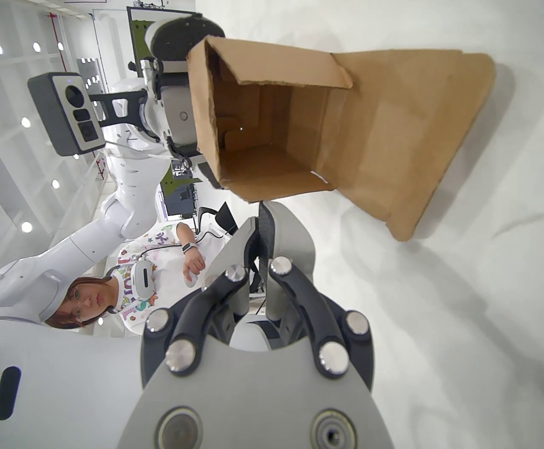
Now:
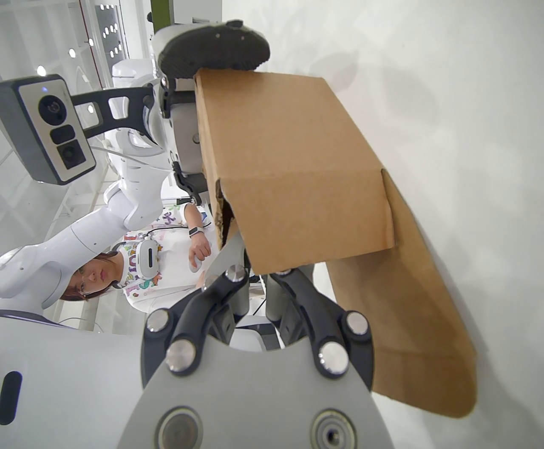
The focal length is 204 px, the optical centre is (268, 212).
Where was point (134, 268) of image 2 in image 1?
[130, 290]
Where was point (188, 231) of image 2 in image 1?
[182, 248]
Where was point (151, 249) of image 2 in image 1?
[145, 269]
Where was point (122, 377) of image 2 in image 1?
[125, 373]
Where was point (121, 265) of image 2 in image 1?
[116, 289]
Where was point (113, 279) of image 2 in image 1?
[108, 304]
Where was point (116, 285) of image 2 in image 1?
[112, 310]
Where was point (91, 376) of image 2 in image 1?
[93, 373]
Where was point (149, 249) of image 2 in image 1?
[144, 269]
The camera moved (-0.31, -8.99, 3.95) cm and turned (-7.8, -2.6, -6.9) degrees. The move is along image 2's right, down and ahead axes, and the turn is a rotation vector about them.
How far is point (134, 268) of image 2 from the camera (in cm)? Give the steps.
Same point in image 1: (130, 290)
Lens distortion: small
Without the rotation = (130, 290) rotated by (7.8, 2.6, 6.9) degrees = (141, 243)
Shift in y = 243 − 268 = -25 px
Pixels from centre = 243 − 212 = 31 px
Depth = (focal length × move down − pixels from centre × move ahead) ÷ shift = (204 × (-8.99) − 31 × 3.95) ÷ (-25) = (-1833.96 − 122.45) ÷ (-25) = -1956.41 ÷ (-25) = 78.3 cm
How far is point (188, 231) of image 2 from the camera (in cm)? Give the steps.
Same point in image 1: (182, 248)
Lens distortion: small
Without the rotation = (182, 248) rotated by (7.8, 2.6, 6.9) degrees = (192, 210)
Shift in y = 210 − 231 = -21 px
Pixels from centre = 210 − 212 = -2 px
Depth = (focal length × move down − pixels from centre × move ahead) ÷ shift = (204 × (-8.99) − (-2) × 3.95) ÷ (-21) = (-1833.96 − (-7.9)) ÷ (-21) = -1826.06 ÷ (-21) = 87.0 cm
